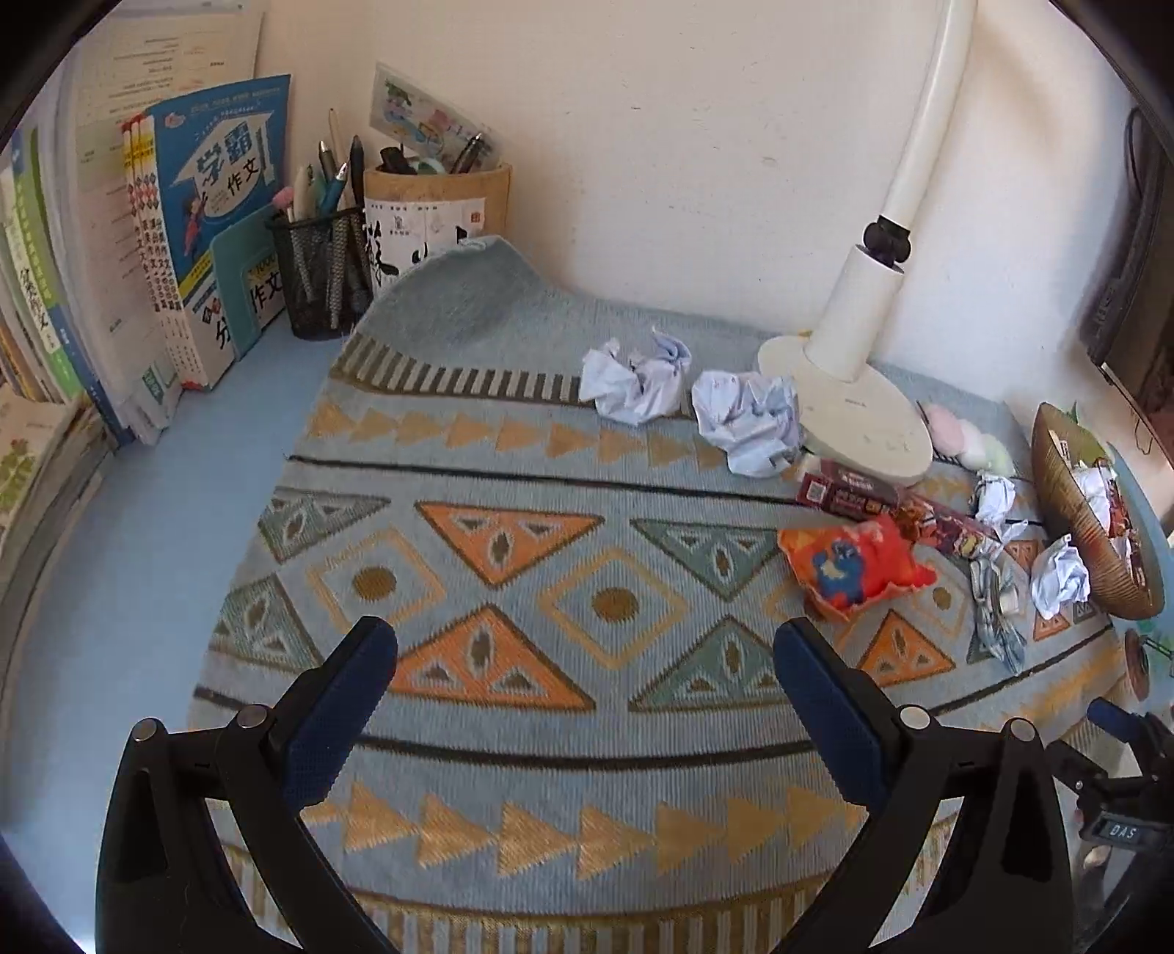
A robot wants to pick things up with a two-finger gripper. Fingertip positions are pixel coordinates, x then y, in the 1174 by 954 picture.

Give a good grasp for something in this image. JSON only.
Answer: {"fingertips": [[845, 523], [864, 635]]}

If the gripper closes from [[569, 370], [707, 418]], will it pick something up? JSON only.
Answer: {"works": false, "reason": "blocked"}

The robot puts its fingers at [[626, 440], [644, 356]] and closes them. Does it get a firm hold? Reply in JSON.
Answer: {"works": true}

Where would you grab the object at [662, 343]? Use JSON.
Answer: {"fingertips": [[599, 431], [695, 373]]}

